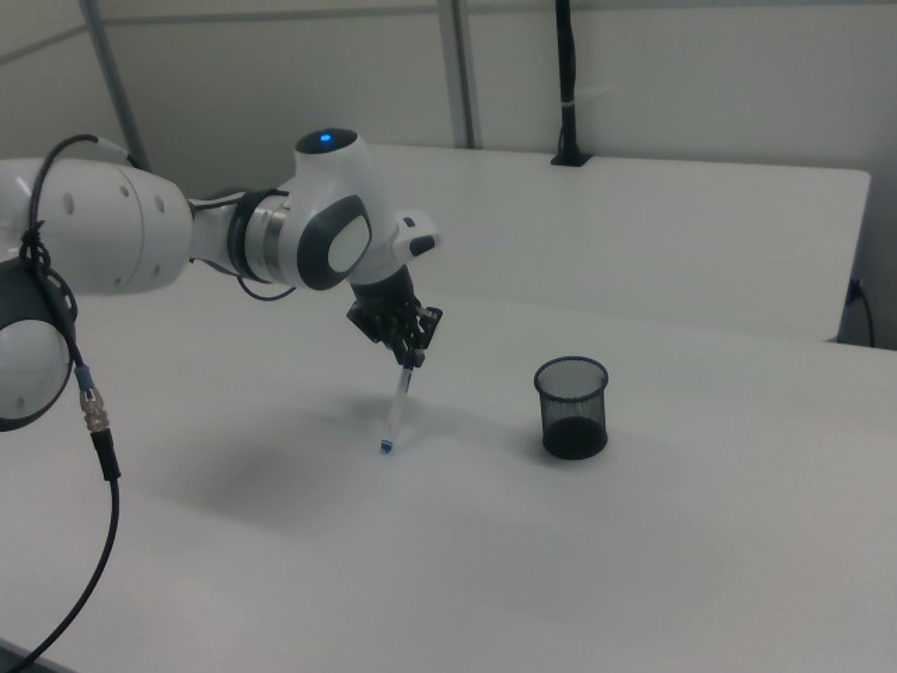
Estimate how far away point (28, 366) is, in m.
0.554
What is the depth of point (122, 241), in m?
0.663
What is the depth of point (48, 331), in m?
0.568
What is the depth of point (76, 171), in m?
0.648
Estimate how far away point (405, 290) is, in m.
1.054
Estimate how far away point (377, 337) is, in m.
1.140
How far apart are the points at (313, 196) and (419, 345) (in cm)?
29.4
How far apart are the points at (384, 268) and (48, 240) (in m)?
0.444
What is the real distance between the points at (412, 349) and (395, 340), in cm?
3.3
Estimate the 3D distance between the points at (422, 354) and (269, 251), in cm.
31.5
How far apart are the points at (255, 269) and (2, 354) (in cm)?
39.6
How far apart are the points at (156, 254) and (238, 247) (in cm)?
22.6
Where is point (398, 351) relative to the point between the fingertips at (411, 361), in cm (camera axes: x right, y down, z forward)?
-1.7, -1.4, -1.3
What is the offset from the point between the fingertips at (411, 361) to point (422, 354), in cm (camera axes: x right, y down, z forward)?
1.6, -1.0, -2.5
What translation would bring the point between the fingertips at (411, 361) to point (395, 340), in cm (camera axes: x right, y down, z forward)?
-2.0, -2.9, -2.2
